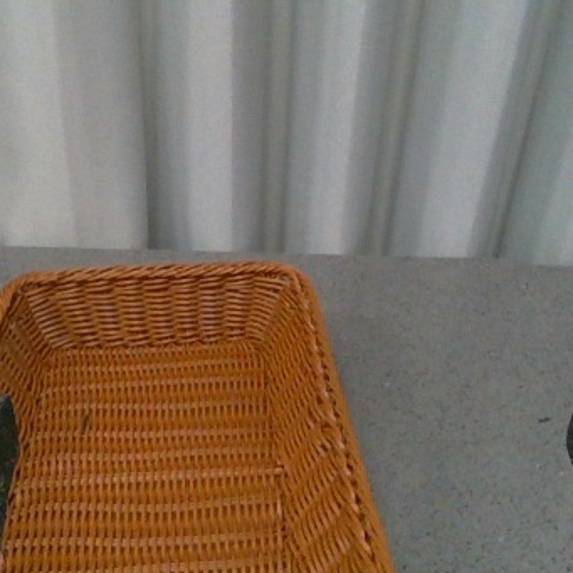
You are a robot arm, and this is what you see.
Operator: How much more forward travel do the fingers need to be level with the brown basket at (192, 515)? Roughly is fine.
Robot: 8 inches
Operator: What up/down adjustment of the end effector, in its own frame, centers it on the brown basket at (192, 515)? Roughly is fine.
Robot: 11 inches down
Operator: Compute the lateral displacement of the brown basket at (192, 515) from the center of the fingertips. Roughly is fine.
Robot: 1 inch left
